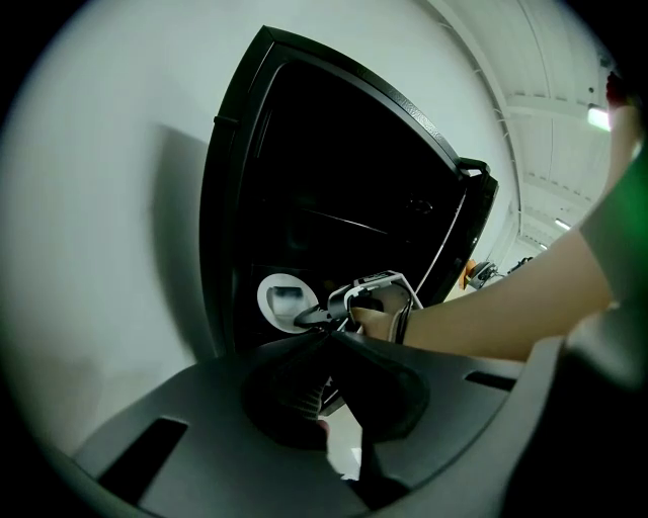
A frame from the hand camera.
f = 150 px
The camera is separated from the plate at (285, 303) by 305mm.
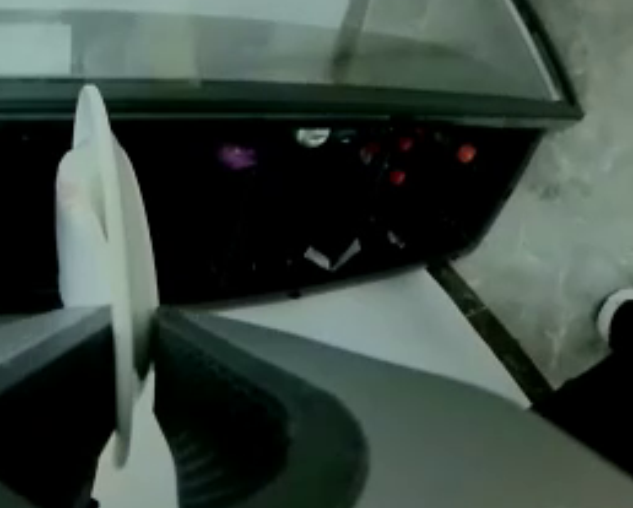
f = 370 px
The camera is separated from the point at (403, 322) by 839mm.
